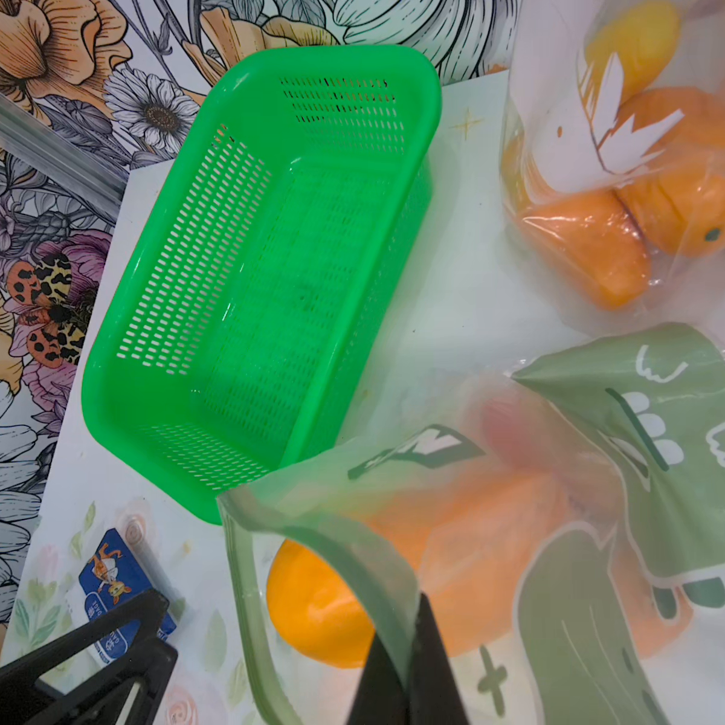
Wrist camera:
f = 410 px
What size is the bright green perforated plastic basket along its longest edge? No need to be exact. around 36 centimetres
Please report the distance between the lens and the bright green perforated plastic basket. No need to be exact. around 43 centimetres
